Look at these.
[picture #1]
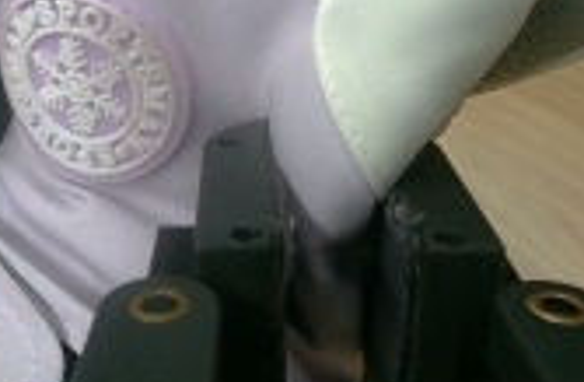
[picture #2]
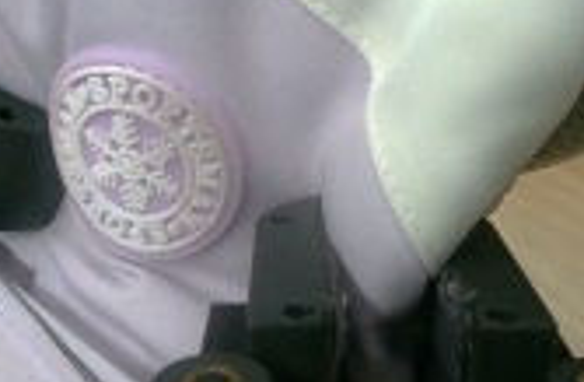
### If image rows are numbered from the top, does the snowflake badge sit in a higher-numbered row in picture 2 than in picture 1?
yes

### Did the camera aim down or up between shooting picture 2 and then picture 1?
down

